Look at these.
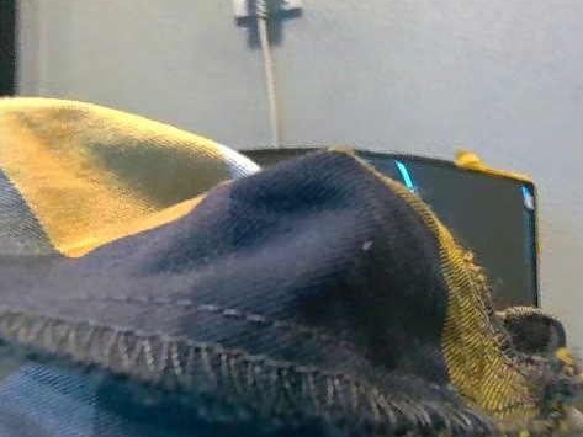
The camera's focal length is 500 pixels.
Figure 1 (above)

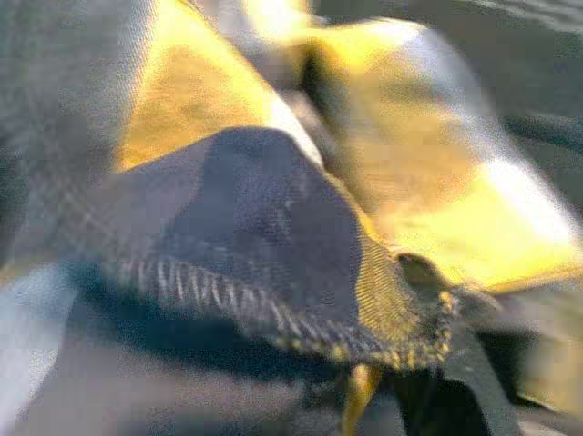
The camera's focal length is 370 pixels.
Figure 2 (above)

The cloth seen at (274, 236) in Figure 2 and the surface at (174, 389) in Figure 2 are 30 mm apart.
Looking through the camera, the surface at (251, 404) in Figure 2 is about 62 mm away.
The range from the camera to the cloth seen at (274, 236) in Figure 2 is 67 mm.
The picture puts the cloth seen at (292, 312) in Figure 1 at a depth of 66 mm.
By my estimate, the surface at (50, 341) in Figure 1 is 67 mm from the camera.
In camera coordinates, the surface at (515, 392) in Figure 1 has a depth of 83 mm.
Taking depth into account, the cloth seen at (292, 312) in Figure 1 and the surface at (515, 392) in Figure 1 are 46 mm apart.
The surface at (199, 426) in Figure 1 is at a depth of 69 mm.
